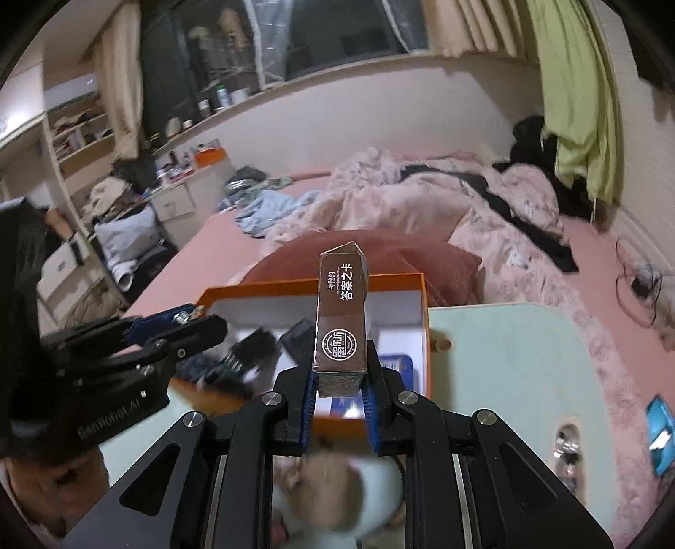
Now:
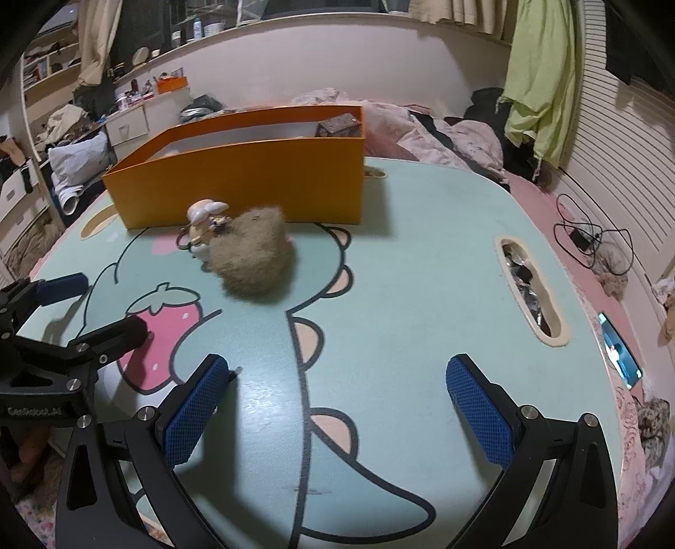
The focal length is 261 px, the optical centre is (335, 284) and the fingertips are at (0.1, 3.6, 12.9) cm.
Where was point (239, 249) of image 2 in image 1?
[316, 508]
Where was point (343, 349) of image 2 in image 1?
out of view
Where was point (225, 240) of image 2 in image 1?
[301, 495]
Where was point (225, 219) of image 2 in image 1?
[300, 473]
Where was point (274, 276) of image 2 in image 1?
[346, 513]
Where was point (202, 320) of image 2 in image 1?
[288, 539]
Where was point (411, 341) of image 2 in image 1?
out of view
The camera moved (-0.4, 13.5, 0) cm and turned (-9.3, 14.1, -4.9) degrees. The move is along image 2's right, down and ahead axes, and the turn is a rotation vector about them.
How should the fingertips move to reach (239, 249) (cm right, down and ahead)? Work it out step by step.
Same point in image 1: (316, 508)
Lens distortion: too large to triangulate
Depth by eye ≈ 13.0 cm
Right of the camera ≈ -5.1 cm
Down from the camera ≈ -1.8 cm
From the fingertips = (right, down, depth) − fingertips = (-5.1, -1.8, 13.0) − (0.1, 3.6, 12.9) = (-5.2, -5.4, 0.1) cm
Would closing now pinch that exact spot? no
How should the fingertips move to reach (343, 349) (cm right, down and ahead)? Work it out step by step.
Same point in image 1: out of view, so can't triangulate
Depth by eye ≈ 11.9 cm
Right of the camera = (x − centre x) × depth ÷ focal length = (343 − 335) × 11.9 ÷ 261 = 0.4 cm
Down from the camera = (y − centre y) × depth ÷ focal length = (349 − 284) × 11.9 ÷ 261 = 3.0 cm
From the fingertips = (right, down, depth) − fingertips = (0.4, 3.0, 11.9) − (0.1, 3.6, 12.9) = (0.3, -0.6, -1.0) cm
Would closing now pinch that exact spot? yes
